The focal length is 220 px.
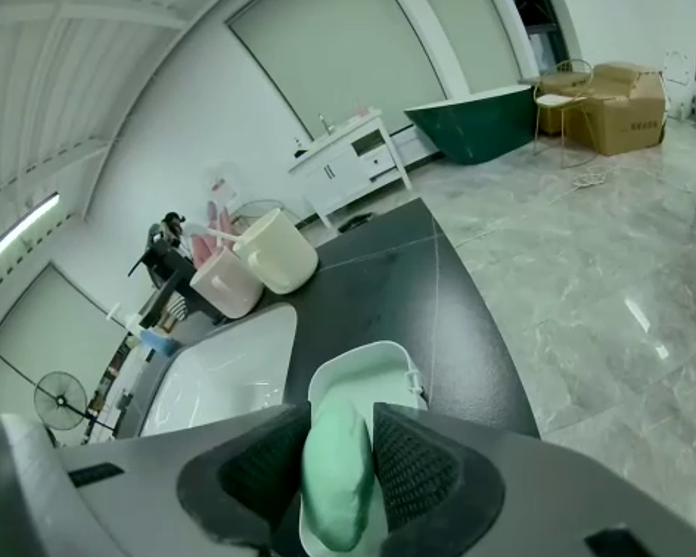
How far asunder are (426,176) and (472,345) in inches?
93.81

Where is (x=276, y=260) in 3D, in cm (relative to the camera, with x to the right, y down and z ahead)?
(-8.5, -2.3, 25.8)

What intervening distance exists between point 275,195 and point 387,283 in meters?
2.808

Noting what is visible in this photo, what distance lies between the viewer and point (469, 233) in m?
1.291

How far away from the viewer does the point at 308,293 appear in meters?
0.281

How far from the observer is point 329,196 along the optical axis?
2.190 metres

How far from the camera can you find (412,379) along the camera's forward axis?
0.130 meters

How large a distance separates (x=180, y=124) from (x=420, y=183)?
9.346 ft

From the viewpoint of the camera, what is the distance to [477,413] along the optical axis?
0.343ft

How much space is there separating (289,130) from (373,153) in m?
1.045

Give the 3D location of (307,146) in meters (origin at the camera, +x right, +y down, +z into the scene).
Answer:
(-0.442, -1.471, 2.286)

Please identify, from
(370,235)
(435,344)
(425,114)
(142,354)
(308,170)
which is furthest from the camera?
(142,354)

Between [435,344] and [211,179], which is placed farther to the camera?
[211,179]

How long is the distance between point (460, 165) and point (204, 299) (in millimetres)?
2397

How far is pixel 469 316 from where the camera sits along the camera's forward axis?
0.495 ft

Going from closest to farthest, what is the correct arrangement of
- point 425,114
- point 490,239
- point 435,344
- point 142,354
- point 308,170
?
1. point 435,344
2. point 490,239
3. point 425,114
4. point 308,170
5. point 142,354

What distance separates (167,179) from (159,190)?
0.809 ft

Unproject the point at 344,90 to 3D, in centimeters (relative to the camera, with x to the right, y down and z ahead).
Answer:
(-3.3, -199.6, 200.2)

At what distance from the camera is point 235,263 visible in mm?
315

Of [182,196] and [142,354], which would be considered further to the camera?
[142,354]

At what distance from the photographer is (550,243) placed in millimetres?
932

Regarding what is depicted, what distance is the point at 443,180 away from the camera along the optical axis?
1.907 meters

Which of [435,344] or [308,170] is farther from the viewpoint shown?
[308,170]
